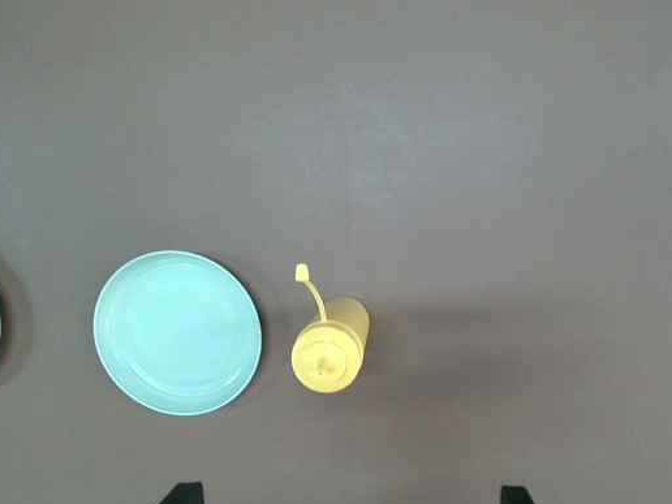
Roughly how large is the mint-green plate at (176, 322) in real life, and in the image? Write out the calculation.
Real span ≈ 19.7 cm
Opposite edges: (94, 332), (261, 332)
Apparent span = 261 - 94 = 167 px
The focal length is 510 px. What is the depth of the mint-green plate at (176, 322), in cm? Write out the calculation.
Distance = focal length * real span / apparent span = 510 * 19.7 / 167 = 60.2 cm
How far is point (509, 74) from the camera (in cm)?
55.2
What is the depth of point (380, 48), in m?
0.548
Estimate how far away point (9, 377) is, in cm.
62.6
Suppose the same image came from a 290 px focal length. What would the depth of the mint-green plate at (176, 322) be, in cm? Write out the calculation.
Distance = focal length * real span / apparent span = 290 * 19.7 / 167 = 34.2 cm
